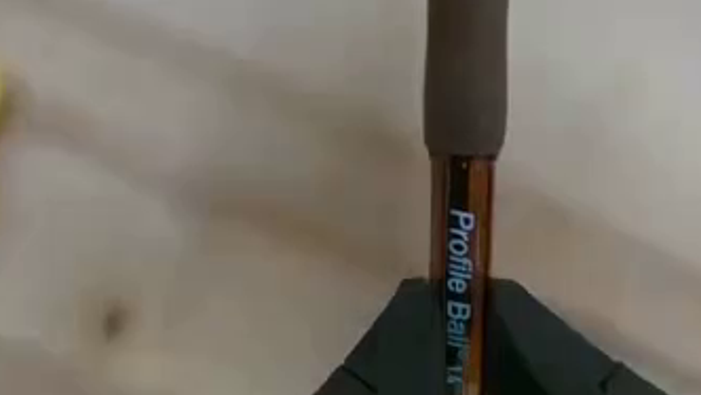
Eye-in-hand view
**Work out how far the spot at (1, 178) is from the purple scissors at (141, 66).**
no purple scissors in view

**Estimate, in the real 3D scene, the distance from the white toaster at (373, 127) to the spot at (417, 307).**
not in the image

